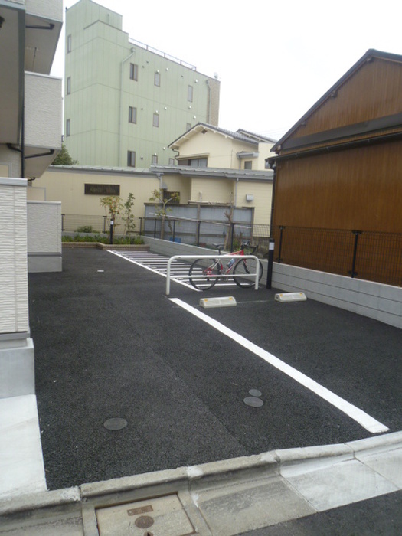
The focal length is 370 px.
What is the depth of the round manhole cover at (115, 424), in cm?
257.9
